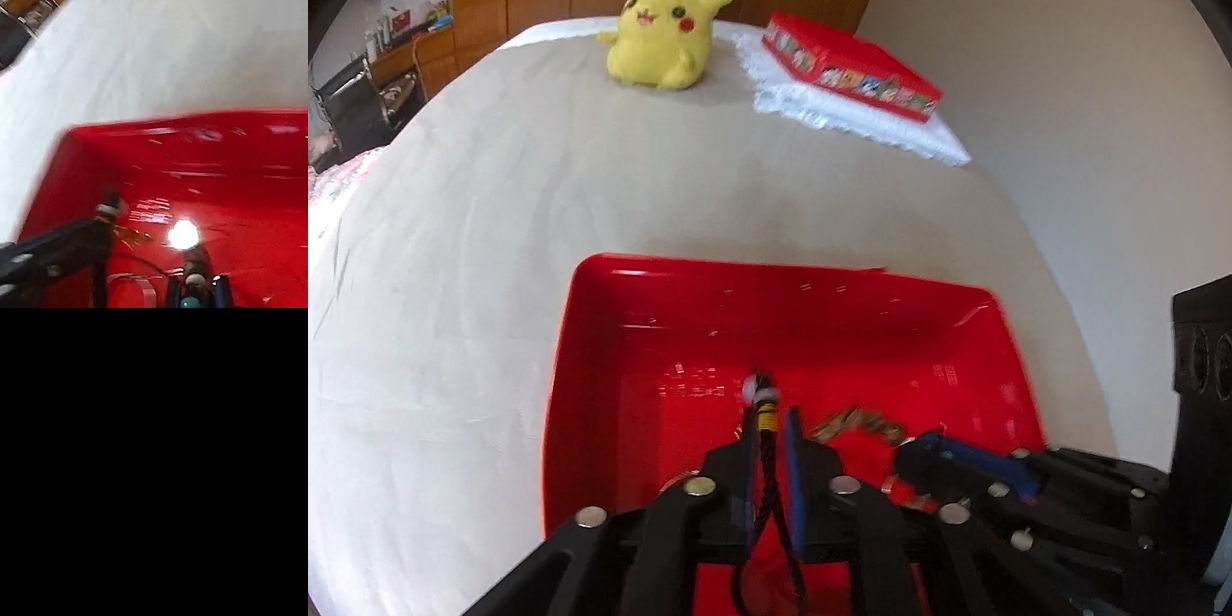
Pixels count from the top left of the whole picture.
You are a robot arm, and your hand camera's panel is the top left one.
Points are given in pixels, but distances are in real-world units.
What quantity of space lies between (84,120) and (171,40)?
0.140 m

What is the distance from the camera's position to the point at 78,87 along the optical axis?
0.405 m

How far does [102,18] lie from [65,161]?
1.250ft

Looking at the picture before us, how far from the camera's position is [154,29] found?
0.405 meters

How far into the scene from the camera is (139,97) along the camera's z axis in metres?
0.327

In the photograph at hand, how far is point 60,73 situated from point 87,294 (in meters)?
0.345

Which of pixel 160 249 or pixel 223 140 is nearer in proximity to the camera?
pixel 223 140

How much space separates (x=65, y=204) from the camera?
0.764 ft

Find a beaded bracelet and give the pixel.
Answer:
(190, 307)

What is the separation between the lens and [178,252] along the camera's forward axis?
0.206m

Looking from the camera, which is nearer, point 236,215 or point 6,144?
point 236,215

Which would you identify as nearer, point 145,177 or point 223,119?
point 223,119

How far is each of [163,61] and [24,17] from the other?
222.4 cm

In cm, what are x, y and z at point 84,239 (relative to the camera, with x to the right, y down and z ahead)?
(-3.2, 3.8, 13.8)

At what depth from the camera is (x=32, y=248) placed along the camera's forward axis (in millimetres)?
121

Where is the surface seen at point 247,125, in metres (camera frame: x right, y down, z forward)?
(0.051, -0.017, 0.170)

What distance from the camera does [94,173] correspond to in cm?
25.6

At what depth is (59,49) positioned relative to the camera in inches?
21.02
